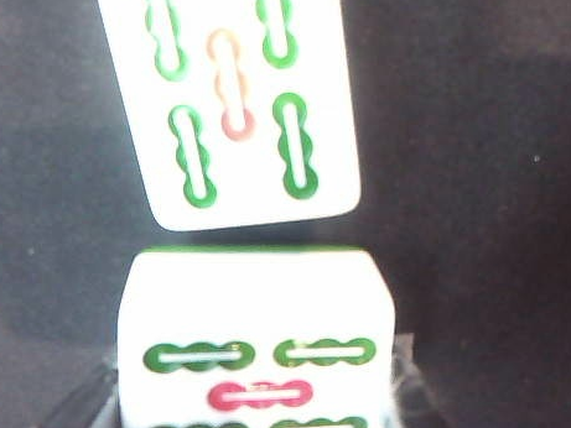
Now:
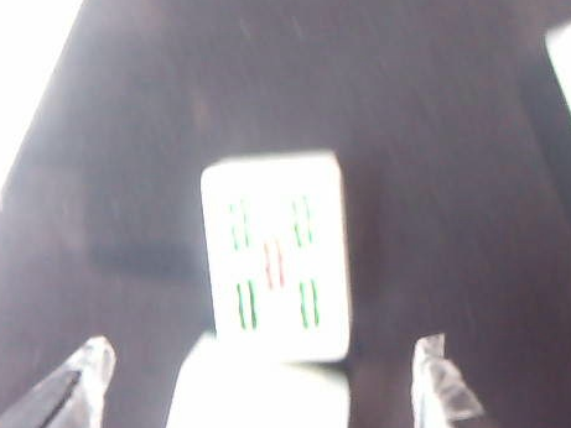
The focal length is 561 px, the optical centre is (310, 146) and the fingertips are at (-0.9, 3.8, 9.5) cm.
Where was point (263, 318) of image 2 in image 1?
[224, 187]
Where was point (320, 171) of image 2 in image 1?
out of view
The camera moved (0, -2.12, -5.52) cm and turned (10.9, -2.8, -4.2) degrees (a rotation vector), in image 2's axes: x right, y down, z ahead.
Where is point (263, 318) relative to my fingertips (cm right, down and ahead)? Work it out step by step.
In image 1: (224, 187)
Lens distortion: small
With the camera's turn undone = (224, 187) rotated by (-10.9, 2.8, 4.2) degrees = (243, 291)
Disparity in y = 291 - 318 = -27 px
Pixels from centre = 291 - 146 = 145 px
Depth = (focal length × move down - pixels from centre × move ahead) / disparity = (561 × (-2.12) - 145 × (-5.52)) / (-27) = (-1189.32 - (-800.4)) / (-27) = -388.92 / (-27) = 14.4 cm
Right of the camera = (x - centre x) × depth / focal length = (263 - 310) × 14.4 / 561 = -1.2 cm
Down from the camera = (y - centre y) × depth / focal length = (318 - 146) × 14.4 / 561 = 4.4 cm
From the fingertips = (right, down, depth) - fingertips = (-1.2, 4.4, 14.4) - (-0.9, 3.8, 9.5) = (-0.3, 0.6, 4.9) cm
Between the fingers? no
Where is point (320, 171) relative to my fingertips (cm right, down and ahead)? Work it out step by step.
In image 1: out of view, so can't triangulate
Depth ≈ 14.0 cm
Right of the camera = (x - centre x) × depth / focal length = (320 - 310) × 14.0 / 561 = 0.2 cm
Down from the camera = (y - centre y) × depth / focal length = (171 - 146) × 14.0 / 561 = 0.6 cm
From the fingertips = (right, down, depth) - fingertips = (0.2, 0.6, 14.0) - (-0.9, 3.8, 9.5) = (1.1, -3.2, 4.5) cm
Between the fingers? no
